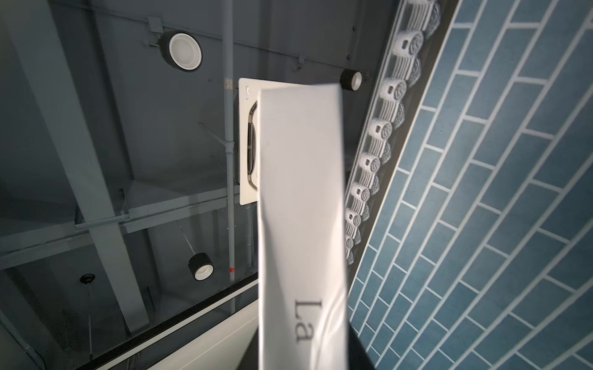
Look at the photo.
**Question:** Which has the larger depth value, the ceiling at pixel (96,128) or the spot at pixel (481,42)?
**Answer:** ceiling at pixel (96,128)

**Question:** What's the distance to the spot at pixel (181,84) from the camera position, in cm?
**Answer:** 184.6

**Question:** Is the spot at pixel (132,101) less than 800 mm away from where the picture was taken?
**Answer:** No

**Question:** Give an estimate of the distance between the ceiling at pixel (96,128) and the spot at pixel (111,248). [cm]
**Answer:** 87.9

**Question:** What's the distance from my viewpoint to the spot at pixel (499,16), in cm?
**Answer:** 32.2

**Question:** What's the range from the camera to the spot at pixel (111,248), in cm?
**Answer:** 152.8

